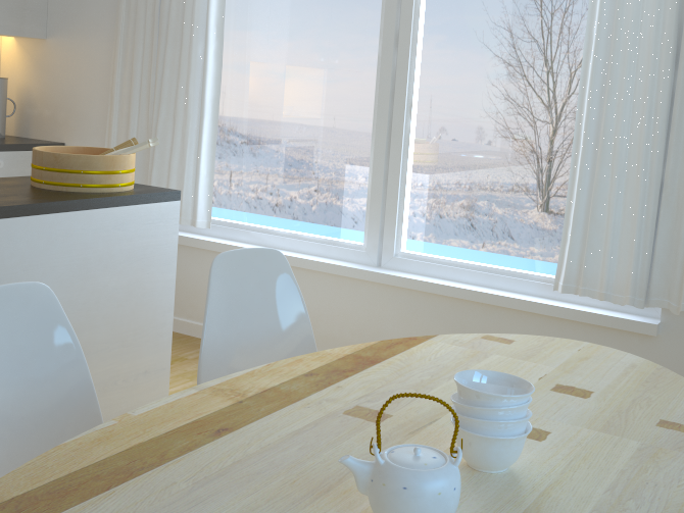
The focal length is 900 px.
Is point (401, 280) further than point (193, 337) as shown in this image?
No

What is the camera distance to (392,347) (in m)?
2.44

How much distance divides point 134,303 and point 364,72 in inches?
64.9

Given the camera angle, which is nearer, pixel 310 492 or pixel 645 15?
pixel 310 492

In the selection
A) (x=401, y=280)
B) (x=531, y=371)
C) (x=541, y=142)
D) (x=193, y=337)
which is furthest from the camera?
(x=193, y=337)

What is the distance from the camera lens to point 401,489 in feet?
4.61

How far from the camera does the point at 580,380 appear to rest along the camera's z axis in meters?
2.26

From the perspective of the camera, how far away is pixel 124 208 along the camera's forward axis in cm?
335

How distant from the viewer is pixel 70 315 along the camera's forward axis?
3.23 m

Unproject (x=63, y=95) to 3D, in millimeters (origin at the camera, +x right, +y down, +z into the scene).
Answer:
(-1632, -949, 5336)

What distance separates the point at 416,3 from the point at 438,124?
586mm

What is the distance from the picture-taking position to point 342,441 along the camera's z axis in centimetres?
180

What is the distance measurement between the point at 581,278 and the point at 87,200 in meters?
1.97

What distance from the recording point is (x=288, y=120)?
4642 mm

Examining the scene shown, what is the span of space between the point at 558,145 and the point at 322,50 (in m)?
1.32

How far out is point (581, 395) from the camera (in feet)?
7.06

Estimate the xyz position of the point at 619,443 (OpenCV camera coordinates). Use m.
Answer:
(0.57, 0.38, 1.87)

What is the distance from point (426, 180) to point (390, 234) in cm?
32

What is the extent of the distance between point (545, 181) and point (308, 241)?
4.25 feet

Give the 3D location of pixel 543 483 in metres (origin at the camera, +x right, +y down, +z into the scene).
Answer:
(0.36, 0.41, 1.66)

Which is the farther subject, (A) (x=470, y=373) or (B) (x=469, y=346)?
(B) (x=469, y=346)

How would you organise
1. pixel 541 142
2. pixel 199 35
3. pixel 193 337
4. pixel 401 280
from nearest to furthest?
1. pixel 541 142
2. pixel 401 280
3. pixel 199 35
4. pixel 193 337

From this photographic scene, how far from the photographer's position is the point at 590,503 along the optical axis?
1589mm
